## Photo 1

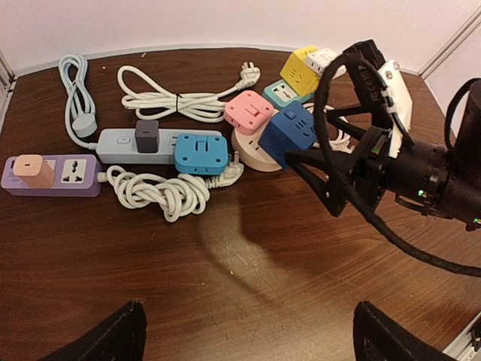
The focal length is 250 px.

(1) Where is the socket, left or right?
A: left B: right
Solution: A
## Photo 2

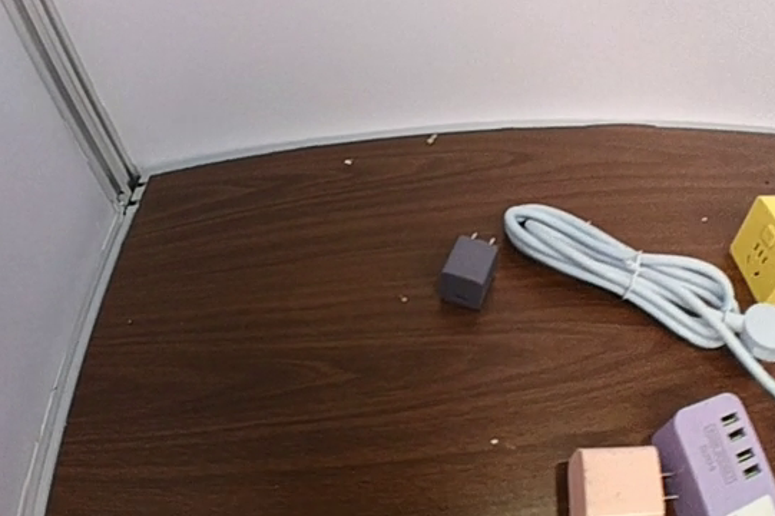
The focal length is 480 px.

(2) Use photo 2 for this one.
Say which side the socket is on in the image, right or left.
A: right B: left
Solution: A
